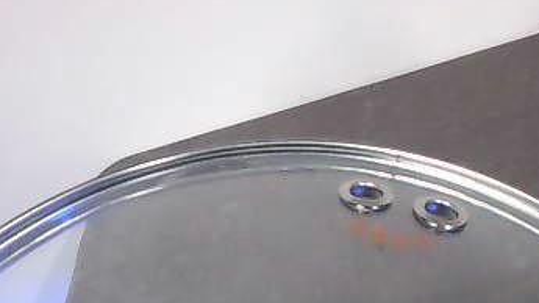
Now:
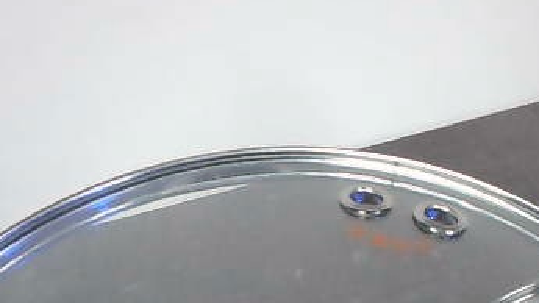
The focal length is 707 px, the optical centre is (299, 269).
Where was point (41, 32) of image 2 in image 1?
out of view
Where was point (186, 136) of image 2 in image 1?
[283, 50]
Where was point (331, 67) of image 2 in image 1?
out of view
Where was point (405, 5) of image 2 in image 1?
out of view
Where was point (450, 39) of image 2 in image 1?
out of view
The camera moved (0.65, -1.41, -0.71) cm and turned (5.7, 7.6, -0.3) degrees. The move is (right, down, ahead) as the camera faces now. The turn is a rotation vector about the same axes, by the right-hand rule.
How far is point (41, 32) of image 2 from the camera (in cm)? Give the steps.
Match in image 1: out of view, so can't triangulate
Depth: about 74.0 cm
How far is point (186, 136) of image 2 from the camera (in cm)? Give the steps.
Match in image 1: (283, 50)
Lens distortion: small
Corrected for the turn = (283, 50) rotated by (-5.7, -7.6, 0.3) degrees = (191, 123)
Shift in y = 123 - 136 = -13 px
Pixels from centre = 123 - 269 = -146 px
Depth = (focal length * move down - pixels from centre * move ahead) / shift = (707 * (-1.41) - (-146) * (-0.71)) / (-13) = (-996.87 - 103.66) / (-13) = -1100.53 / (-13) = 84.7 cm
